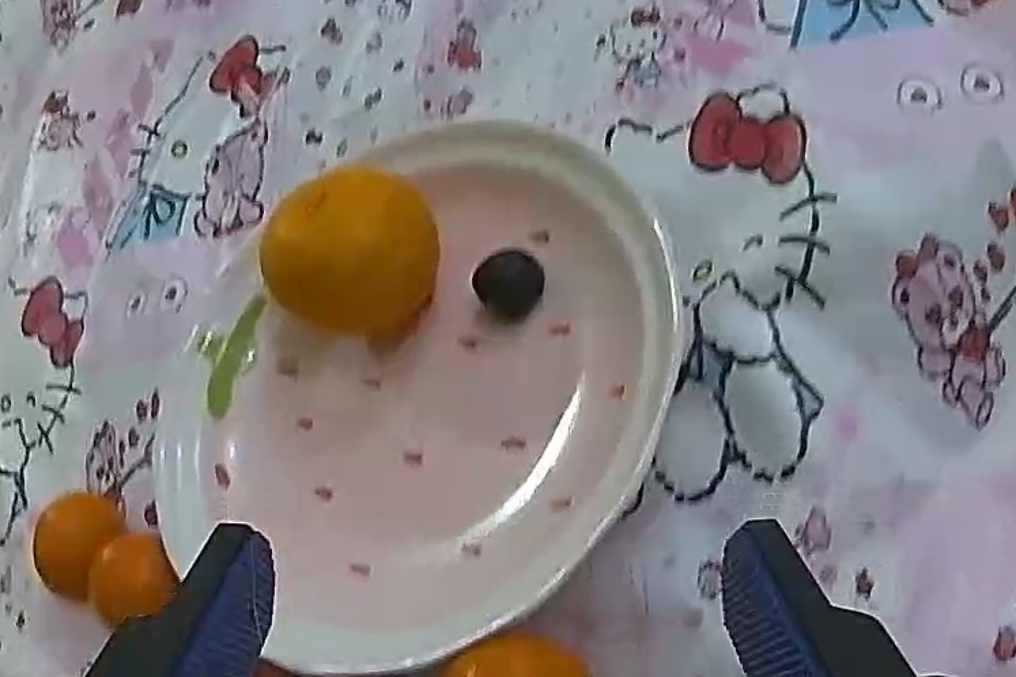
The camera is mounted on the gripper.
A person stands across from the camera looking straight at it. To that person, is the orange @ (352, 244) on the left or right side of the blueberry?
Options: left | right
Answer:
right
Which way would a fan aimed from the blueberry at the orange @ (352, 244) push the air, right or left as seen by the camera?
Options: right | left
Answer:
left
